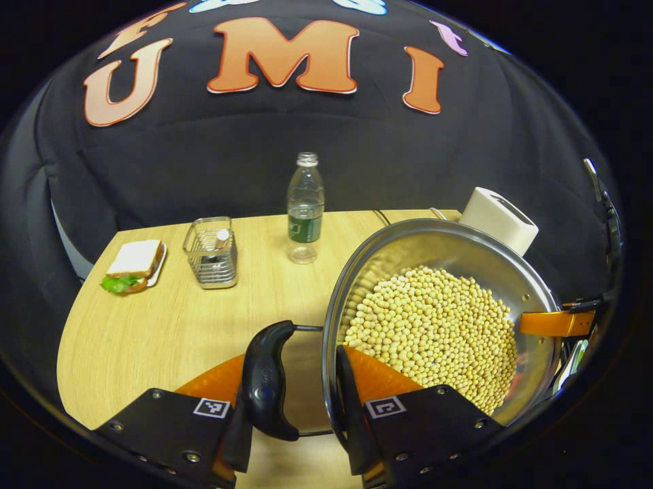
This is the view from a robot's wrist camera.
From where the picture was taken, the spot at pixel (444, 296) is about 20 centimetres away.
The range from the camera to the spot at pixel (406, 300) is 19 centimetres.
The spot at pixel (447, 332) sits 17 centimetres from the camera.
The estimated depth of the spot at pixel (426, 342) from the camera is 16 centimetres.
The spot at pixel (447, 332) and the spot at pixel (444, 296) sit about 4 centimetres from each other.
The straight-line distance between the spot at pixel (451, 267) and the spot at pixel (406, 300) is 8 centimetres.
